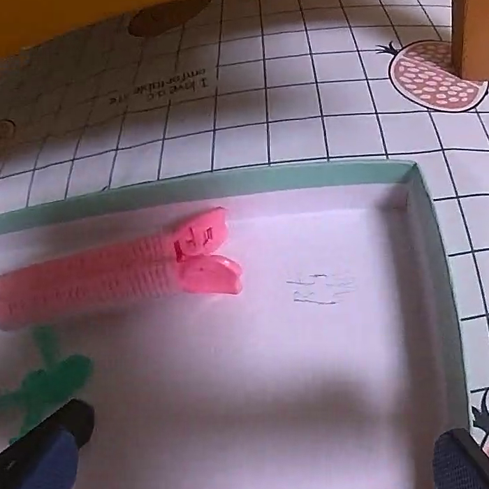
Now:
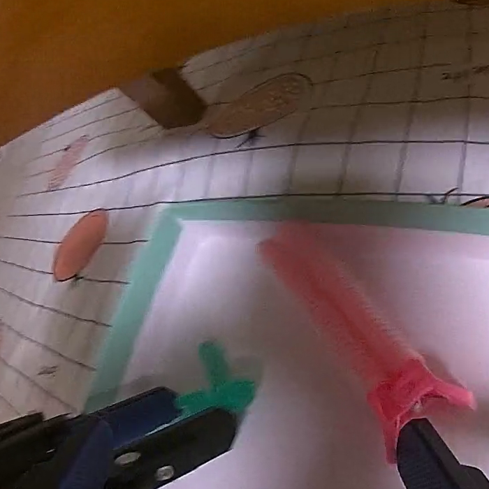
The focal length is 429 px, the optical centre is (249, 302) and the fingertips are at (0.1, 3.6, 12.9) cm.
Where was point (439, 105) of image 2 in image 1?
[103, 125]
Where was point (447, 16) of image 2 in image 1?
[125, 50]
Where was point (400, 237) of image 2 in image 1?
[60, 231]
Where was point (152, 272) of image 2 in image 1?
out of view
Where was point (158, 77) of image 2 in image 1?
out of view
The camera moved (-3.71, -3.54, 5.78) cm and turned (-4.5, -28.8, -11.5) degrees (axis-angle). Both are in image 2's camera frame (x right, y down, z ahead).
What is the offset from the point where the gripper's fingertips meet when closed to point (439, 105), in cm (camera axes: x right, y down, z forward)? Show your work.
In image 1: (103, 125)
Lens distortion: too large to triangulate
Depth ≈ 18.2 cm
Right of the camera ≈ 9.4 cm
Down from the camera ≈ -9.8 cm
Offset = (right, down, depth) - fingertips = (9.4, -9.8, 18.2) - (0.1, 3.6, 12.9) = (9.3, -13.4, 5.3) cm
Between the fingers? no
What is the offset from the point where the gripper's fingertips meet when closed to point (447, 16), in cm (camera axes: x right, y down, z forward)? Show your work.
In image 1: (125, 50)
Lens distortion: too large to triangulate
Depth ≈ 20.2 cm
Right of the camera ≈ 12.3 cm
Down from the camera ≈ -17.8 cm
Offset = (right, down, depth) - fingertips = (12.3, -17.8, 20.2) - (0.1, 3.6, 12.9) = (12.2, -21.4, 7.3) cm
Between the fingers? no
